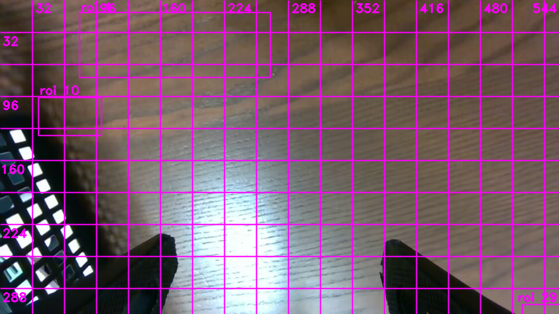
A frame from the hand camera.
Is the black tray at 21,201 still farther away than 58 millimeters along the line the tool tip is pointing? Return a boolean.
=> True
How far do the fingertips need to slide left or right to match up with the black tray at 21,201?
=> Left by 161 millimeters
